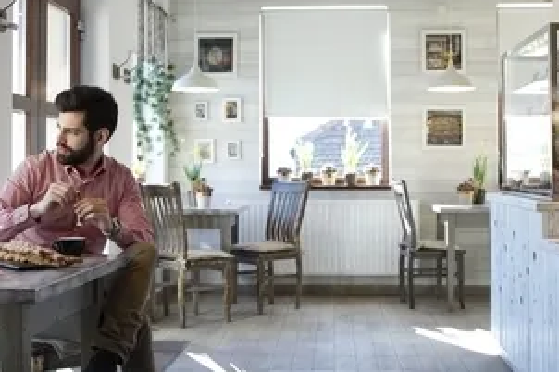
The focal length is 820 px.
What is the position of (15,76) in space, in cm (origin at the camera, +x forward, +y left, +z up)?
(444, 144, 60)

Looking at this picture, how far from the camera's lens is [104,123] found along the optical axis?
2.88 m

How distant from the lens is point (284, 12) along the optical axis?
7510mm

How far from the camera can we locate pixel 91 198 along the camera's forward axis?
268 cm

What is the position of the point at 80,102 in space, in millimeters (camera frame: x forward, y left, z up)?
(2818, 688, 289)

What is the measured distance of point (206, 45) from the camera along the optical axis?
7534 mm

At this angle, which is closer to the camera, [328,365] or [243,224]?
[328,365]

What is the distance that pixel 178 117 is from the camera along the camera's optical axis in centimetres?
754

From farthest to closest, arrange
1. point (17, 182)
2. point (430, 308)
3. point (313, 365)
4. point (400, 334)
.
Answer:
point (430, 308)
point (400, 334)
point (313, 365)
point (17, 182)

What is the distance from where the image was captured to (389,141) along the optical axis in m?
7.48

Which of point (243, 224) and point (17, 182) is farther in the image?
point (243, 224)

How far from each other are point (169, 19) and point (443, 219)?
3.05 m

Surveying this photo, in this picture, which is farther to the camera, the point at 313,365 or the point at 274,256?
the point at 274,256

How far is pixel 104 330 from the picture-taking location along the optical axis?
2.57 metres

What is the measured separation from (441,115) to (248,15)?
1981 millimetres

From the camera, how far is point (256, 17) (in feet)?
24.6

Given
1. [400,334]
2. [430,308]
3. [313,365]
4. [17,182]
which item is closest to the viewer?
[17,182]

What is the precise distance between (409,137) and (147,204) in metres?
2.81

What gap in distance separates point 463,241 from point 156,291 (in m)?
2.80

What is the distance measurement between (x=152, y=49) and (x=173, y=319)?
224 cm

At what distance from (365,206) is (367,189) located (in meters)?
0.21

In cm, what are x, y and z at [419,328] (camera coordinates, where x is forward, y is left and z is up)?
(582, -98, -100)

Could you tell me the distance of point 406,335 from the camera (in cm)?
556
